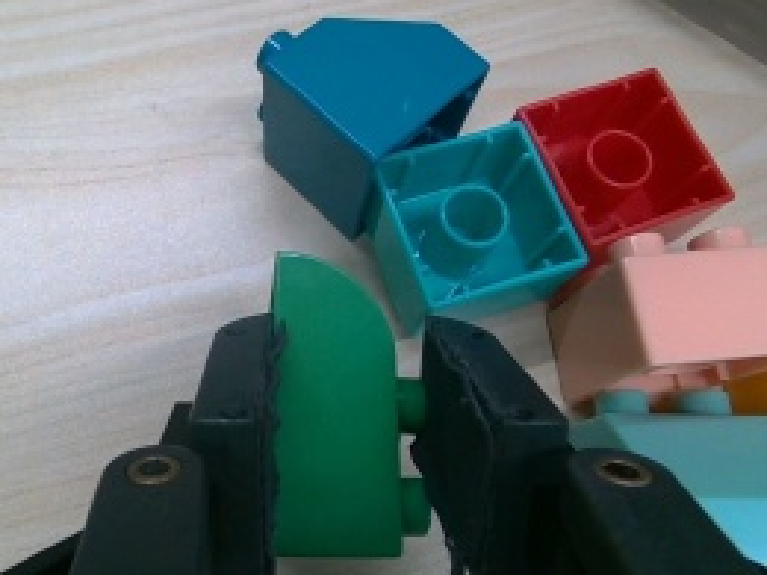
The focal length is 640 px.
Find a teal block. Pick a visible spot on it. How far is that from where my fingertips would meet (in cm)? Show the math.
Where the fingertips would meet: pixel (349, 381), depth ≈ 11.4 cm
Teal block: pixel (479, 249), depth ≈ 11.6 cm
Forward = object depth − fingertip depth = 11.6 − 11.4 = 0.2 cm
Right of the fingertips ≈ 2.4 cm
Down from the fingertips ≈ -2.4 cm
Distance = √(forward² + right² + down²) = √(0.2² + 2.4² + (-2.4)²) = 3.4 cm
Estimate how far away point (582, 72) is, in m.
0.156
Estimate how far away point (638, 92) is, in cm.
12.9
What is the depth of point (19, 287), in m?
0.137
